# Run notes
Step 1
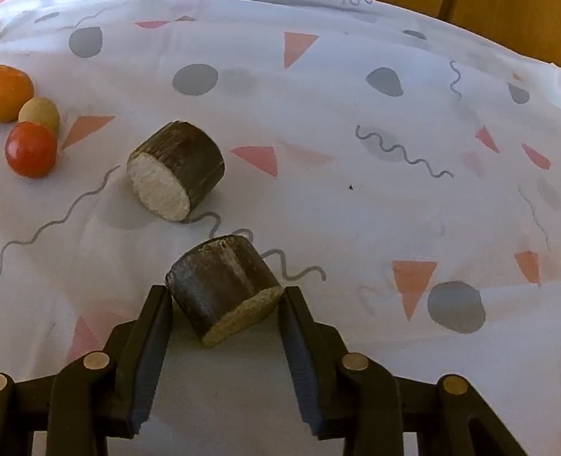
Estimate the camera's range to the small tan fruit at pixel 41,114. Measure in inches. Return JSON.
{"answer_in": 5.8}
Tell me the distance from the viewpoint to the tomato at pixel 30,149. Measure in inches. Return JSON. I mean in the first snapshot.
{"answer_in": 5.1}
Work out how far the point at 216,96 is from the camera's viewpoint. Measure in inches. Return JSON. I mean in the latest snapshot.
{"answer_in": 7.9}
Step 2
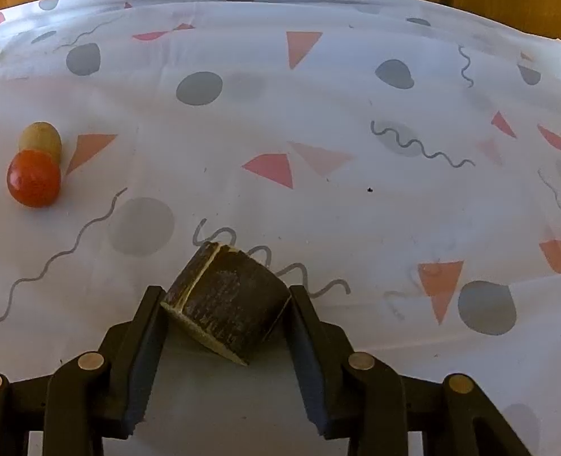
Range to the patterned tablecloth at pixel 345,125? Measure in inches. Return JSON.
{"answer_in": 7.6}
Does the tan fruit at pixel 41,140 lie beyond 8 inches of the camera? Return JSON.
{"answer": false}
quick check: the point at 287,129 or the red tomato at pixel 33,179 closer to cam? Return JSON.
{"answer": "red tomato at pixel 33,179"}
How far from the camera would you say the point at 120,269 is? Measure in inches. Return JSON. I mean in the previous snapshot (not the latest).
{"answer_in": 5.0}
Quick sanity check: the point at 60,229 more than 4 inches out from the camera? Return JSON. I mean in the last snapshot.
{"answer": true}
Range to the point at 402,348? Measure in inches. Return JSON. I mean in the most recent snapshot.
{"answer_in": 4.6}
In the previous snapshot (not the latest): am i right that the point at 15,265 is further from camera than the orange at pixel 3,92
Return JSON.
{"answer": false}
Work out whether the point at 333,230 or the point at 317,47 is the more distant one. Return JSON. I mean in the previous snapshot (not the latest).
{"answer": "point at 317,47"}
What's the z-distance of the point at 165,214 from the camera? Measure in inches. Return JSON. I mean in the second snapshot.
{"answer_in": 5.8}
